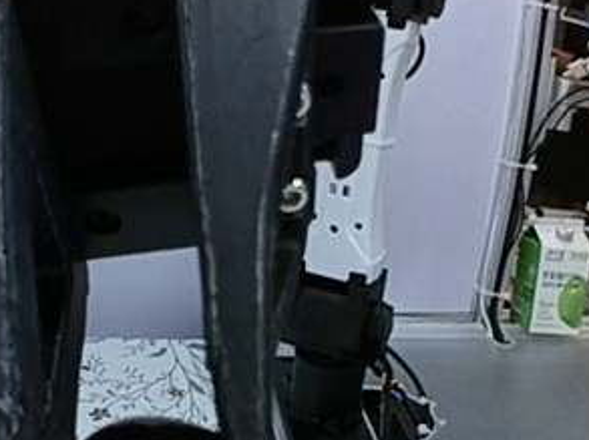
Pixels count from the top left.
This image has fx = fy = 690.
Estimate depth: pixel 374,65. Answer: 144 millimeters
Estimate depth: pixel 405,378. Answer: 660 millimeters
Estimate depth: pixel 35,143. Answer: 104 millimeters
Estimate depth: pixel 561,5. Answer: 689 millimeters
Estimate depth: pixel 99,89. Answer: 116 millimeters
